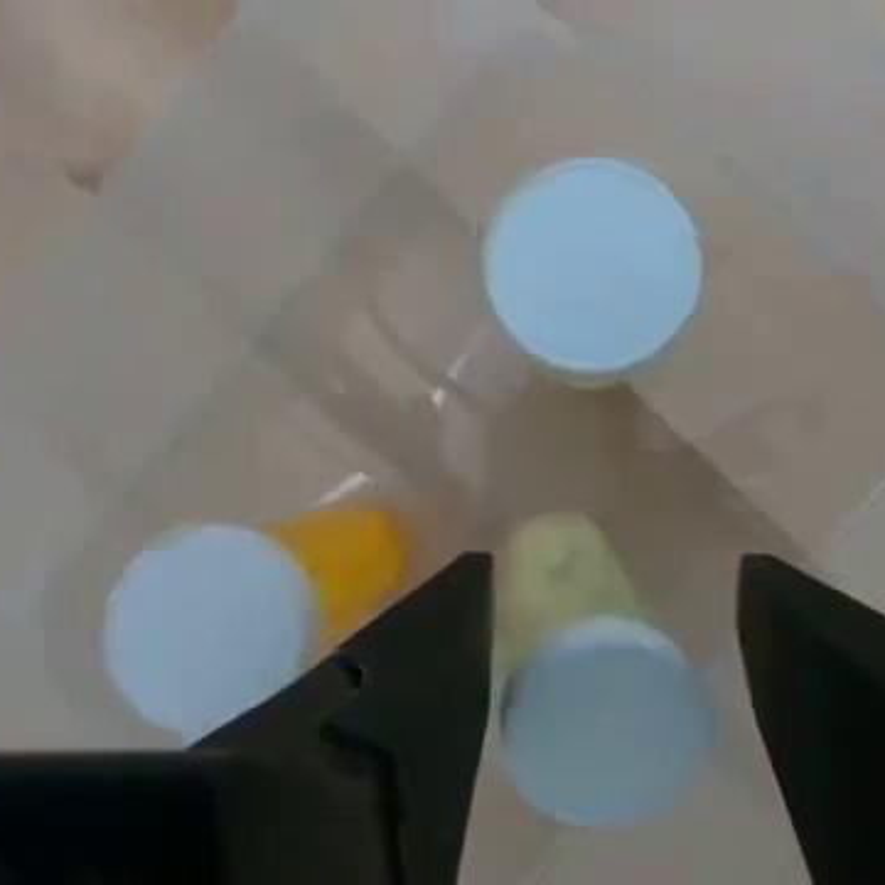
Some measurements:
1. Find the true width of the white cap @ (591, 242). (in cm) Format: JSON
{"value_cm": 2.6}
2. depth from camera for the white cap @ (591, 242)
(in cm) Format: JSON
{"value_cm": 9.8}
